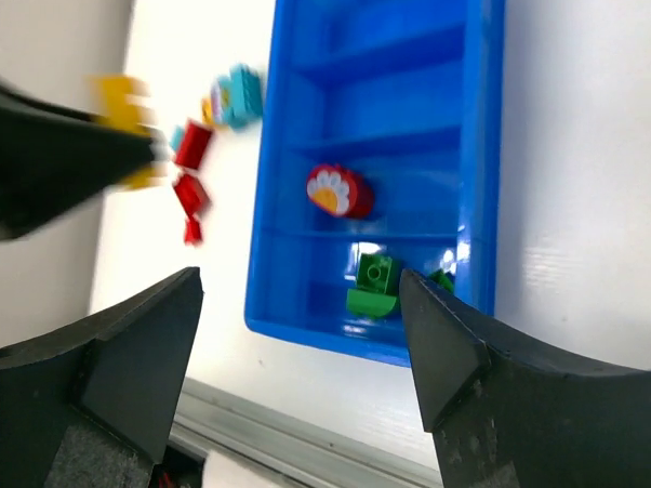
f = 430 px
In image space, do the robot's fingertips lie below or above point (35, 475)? In the image, the robot's fingertips are above point (35, 475).
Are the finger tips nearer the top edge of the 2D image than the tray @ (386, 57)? No.
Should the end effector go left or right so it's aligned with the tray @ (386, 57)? Hmm, right.
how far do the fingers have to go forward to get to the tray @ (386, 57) 28.3 centimeters from the fingertips.
